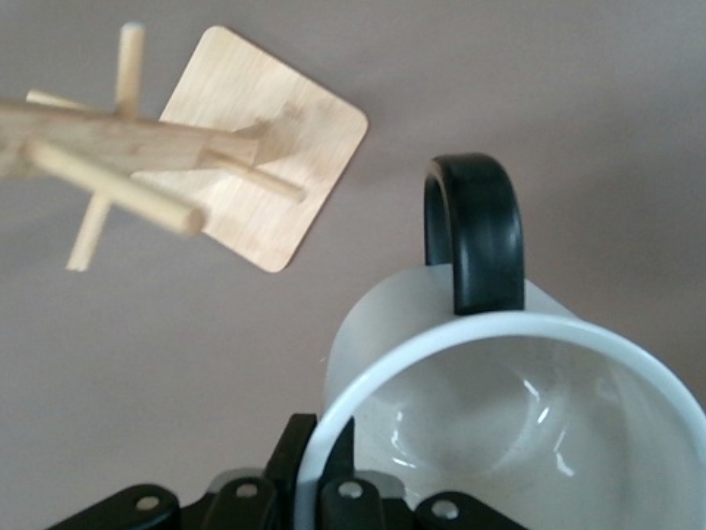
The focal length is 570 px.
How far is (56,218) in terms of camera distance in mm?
532

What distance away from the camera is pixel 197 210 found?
17.5 cm

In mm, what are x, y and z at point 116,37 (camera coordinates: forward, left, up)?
(496, 209, 202)

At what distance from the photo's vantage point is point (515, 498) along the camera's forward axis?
19.6 centimetres

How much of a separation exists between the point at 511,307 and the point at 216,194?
40.4cm

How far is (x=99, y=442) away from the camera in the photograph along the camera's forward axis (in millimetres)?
567

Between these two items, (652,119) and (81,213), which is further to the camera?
(81,213)

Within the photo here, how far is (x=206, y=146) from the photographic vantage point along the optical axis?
1.203 ft

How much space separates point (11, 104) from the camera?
0.616 feet

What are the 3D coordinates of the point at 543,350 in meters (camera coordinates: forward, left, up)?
(0.196, -0.066, -0.029)

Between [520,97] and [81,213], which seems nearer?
[520,97]

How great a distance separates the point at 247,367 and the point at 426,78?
1.002 feet

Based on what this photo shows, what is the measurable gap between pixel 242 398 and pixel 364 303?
38.9 centimetres

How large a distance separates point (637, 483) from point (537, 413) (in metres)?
0.045

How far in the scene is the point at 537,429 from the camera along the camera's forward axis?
7.90 inches

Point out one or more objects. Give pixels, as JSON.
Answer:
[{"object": "rack", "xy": [99, 150]}]

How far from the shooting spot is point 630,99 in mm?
457

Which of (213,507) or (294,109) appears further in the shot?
(294,109)
